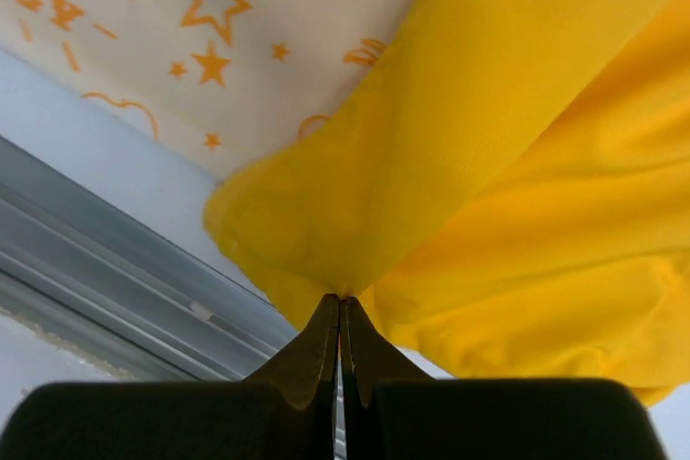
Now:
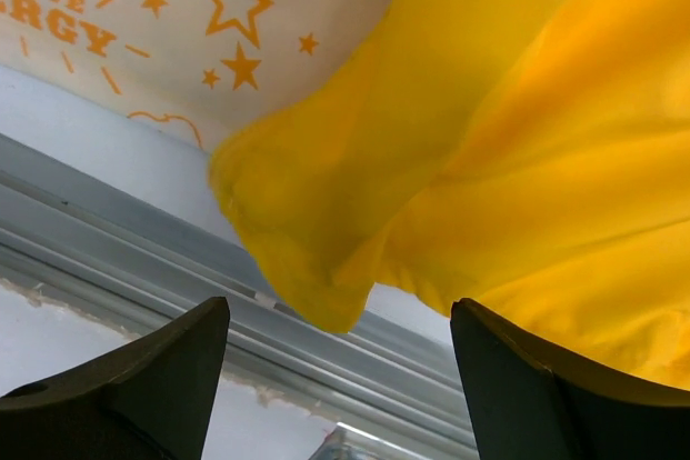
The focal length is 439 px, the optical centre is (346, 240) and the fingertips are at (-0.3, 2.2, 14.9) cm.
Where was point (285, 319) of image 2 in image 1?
[218, 333]
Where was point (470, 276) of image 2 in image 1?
[413, 300]
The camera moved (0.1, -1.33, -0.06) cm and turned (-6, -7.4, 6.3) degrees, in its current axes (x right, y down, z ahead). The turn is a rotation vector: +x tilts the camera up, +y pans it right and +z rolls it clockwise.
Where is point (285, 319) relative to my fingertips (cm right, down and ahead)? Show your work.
Same point in image 1: (218, 333)
Lens distortion: small
Without the rotation = (218, 333) rotated by (6, 7.4, -6.3) degrees = (287, 294)
Shift in y = 294 - 319 = -25 px
Pixels from centre = 294 - 240 = 54 px
Depth = (focal length * move down - pixels from centre * move ahead) / shift = (439 * (-1.33) - 54 * (-0.06)) / (-25) = (-583.87 - (-3.24)) / (-25) = -580.63 / (-25) = 23.2 cm
Right of the camera = (x - centre x) * depth / focal length = (285 - 346) * 23.2 / 439 = -3.2 cm
Down from the camera = (y - centre y) * depth / focal length = (319 - 240) * 23.2 / 439 = 4.2 cm
Offset = (right, down, depth) - fingertips = (-3.2, 4.2, 23.2) - (-0.3, 2.2, 14.9) = (-2.9, 2.0, 8.3) cm
Between the fingers? no
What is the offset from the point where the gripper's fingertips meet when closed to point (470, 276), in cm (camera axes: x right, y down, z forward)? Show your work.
Same point in image 1: (413, 300)
Lens distortion: small
Without the rotation = (413, 300) rotated by (6, 7.4, -6.3) degrees = (476, 244)
Shift in y = 244 - 276 = -32 px
Pixels from centre = 244 - 240 = 4 px
Depth = (focal length * move down - pixels from centre * move ahead) / shift = (439 * (-1.33) - 4 * (-0.06)) / (-32) = (-583.87 - (-0.24)) / (-32) = -583.63 / (-32) = 18.2 cm
Right of the camera = (x - centre x) * depth / focal length = (470 - 346) * 18.2 / 439 = 5.1 cm
Down from the camera = (y - centre y) * depth / focal length = (276 - 240) * 18.2 / 439 = 1.5 cm
Offset = (right, down, depth) - fingertips = (5.1, 1.5, 18.2) - (-0.3, 2.2, 14.9) = (5.4, -0.7, 3.3) cm
Between the fingers? no
